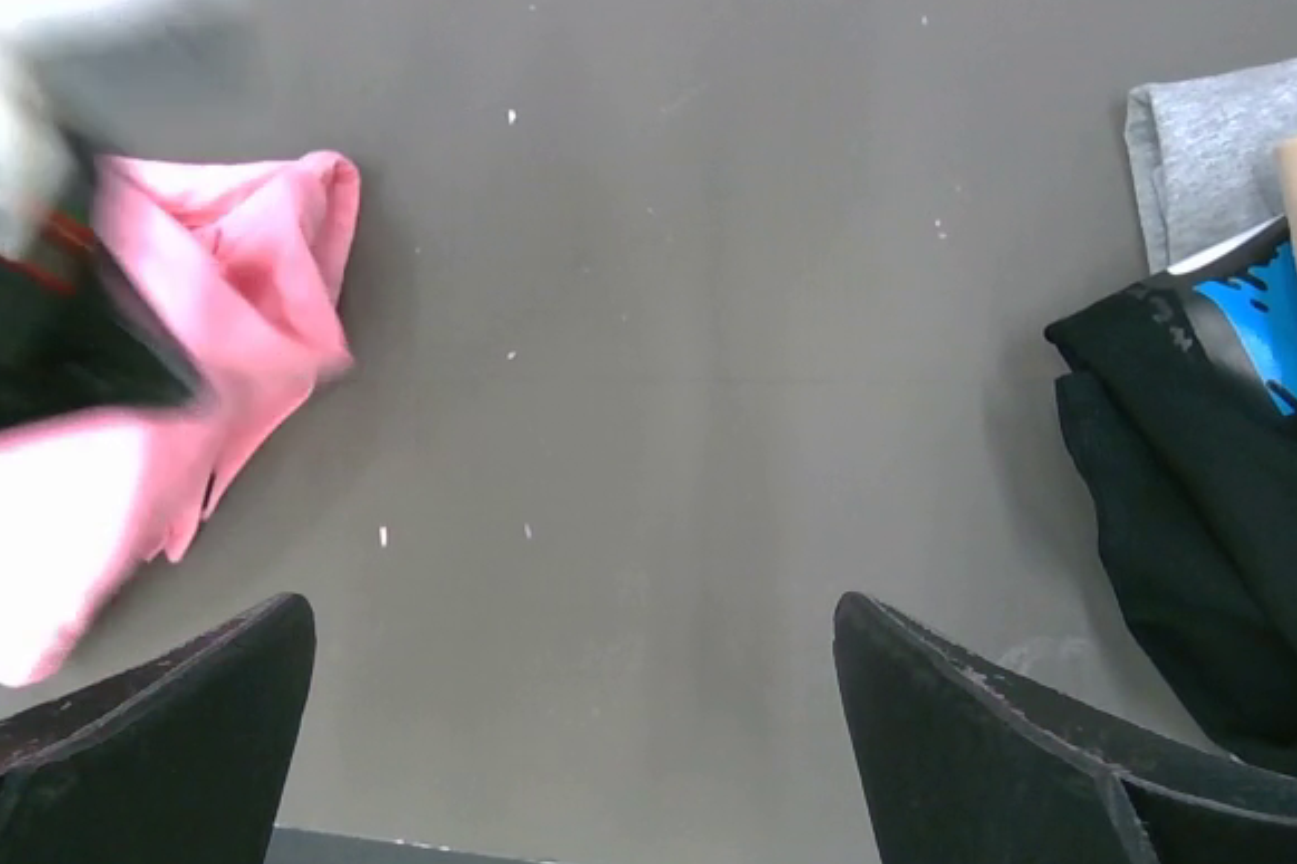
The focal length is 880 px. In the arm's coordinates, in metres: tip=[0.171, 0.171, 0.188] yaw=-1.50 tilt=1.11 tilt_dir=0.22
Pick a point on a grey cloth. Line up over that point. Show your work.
Grey cloth: pixel (1202, 139)
Spot straight below the gripper: (713, 652)
Offset right in the picture: about 0.166 m
Offset up in the picture: about 0.160 m
Picture right, in the arm's axes = (cos(yaw), sin(yaw)) = (cos(-1.50), sin(-1.50)) = (0.071, -0.997)
Picture up, in the arm's axes = (-sin(yaw), cos(yaw)) = (0.997, 0.071)
Move = offset right * picture right + offset up * picture up = 0.166 * (0.071, -0.997) + 0.160 * (0.997, 0.071) = (0.171, -0.154) m
Target = tip + move = (0.171, 0.171) + (0.171, -0.154) = (0.342, 0.017) m
Distance to move = sqrt(0.171^2 + (-0.154)^2) = 0.230 m
Already lined up (within 0.02 m)? 0.230 >= 0.02, so no
